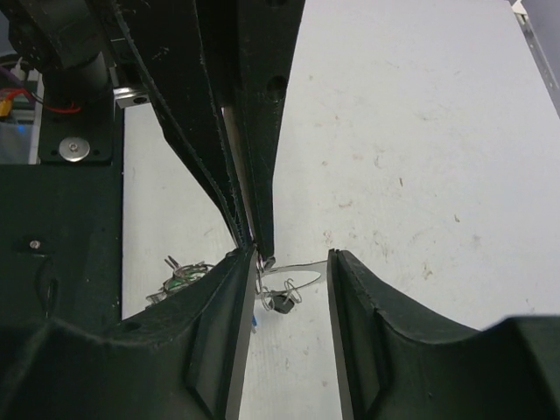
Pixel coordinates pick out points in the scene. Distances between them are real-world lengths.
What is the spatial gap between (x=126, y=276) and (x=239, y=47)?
32.4 cm

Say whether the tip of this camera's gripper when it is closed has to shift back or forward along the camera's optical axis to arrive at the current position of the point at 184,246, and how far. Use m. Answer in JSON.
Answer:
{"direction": "forward", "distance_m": 0.259}

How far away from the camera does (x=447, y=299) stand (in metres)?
0.460

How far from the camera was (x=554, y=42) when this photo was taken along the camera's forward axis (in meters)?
0.696

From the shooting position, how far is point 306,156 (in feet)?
1.599

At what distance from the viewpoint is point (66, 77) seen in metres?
0.389

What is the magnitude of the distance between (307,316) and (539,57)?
696 mm

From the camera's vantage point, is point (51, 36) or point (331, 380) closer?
point (51, 36)

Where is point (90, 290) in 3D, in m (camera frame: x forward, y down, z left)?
(0.371, 0.078, 0.181)

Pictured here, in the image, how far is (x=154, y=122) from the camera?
1.490 feet

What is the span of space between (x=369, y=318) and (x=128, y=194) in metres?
0.385

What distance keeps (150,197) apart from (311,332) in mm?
227

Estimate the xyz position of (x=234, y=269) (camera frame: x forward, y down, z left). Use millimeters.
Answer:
(116, 18, 13)

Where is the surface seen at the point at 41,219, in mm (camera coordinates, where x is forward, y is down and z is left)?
(383, 9, 234)

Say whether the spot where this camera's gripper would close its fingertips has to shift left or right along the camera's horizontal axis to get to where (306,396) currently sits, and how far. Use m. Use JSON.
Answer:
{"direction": "right", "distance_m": 0.023}

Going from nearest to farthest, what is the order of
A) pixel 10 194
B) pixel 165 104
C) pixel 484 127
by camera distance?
pixel 165 104, pixel 10 194, pixel 484 127

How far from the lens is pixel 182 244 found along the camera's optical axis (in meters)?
0.410

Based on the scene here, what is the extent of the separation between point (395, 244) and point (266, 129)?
370 millimetres

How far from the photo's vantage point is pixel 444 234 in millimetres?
494

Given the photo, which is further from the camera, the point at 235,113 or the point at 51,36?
the point at 51,36

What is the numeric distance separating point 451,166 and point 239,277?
0.505m

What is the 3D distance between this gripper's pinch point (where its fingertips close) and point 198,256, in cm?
27.6

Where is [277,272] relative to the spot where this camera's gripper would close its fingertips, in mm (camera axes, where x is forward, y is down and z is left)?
(273, 51, 6)

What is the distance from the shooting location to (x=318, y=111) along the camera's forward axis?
1.701 ft

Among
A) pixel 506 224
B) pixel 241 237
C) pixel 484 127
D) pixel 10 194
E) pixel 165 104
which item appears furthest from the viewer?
pixel 484 127

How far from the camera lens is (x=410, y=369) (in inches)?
1.97

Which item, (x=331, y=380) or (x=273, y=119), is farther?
(x=331, y=380)
